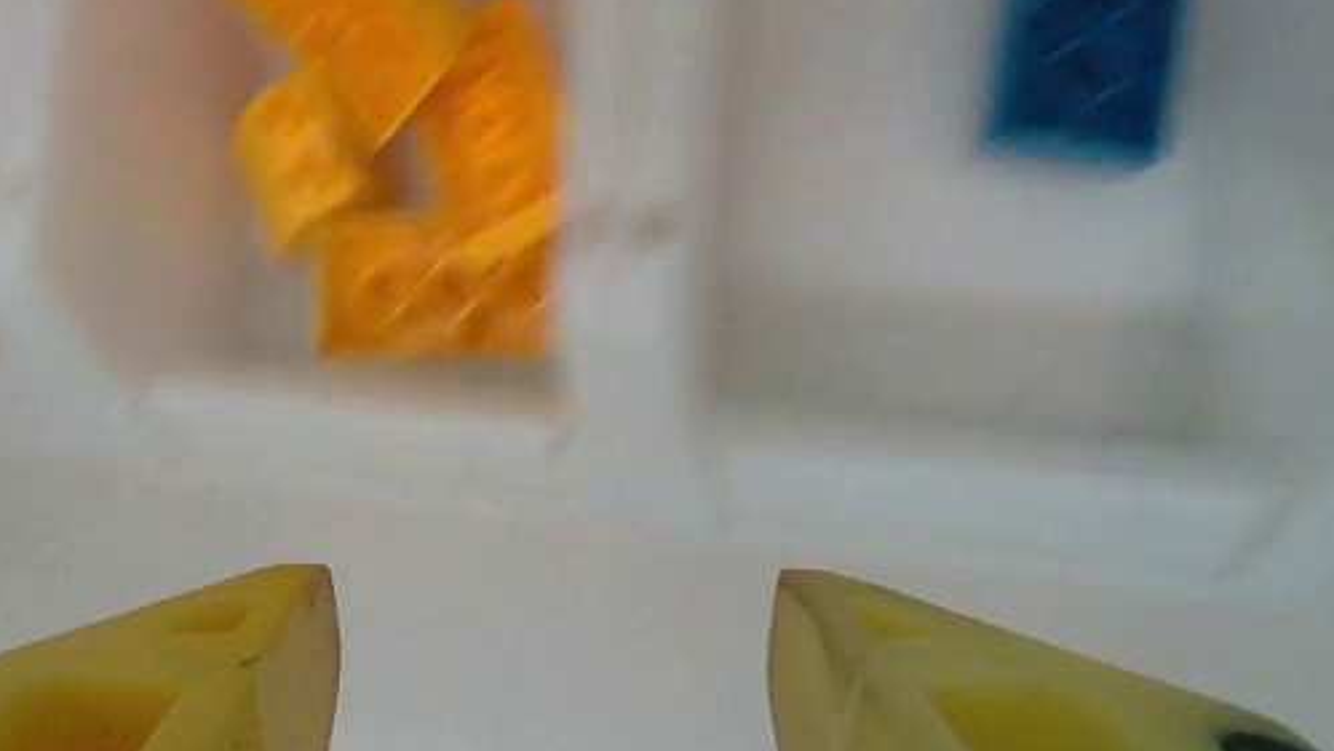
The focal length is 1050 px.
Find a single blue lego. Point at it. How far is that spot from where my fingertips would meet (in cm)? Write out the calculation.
Where the fingertips would meet: pixel (555, 618), depth ≈ 9.4 cm
Single blue lego: pixel (1086, 38), depth ≈ 20.2 cm
Forward = object depth - fingertip depth = 20.2 - 9.4 = 10.8 cm
Right of the fingertips ≈ 10.4 cm
Down from the fingertips ≈ -7.3 cm
Straight-line distance = sqrt(forward^2 + right^2 + down^2) = sqrt(10.8^2 + 10.4^2 + (-7.3)^2) = 16.7 cm
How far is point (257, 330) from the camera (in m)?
0.264
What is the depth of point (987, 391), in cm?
22.3
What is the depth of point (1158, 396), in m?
0.214
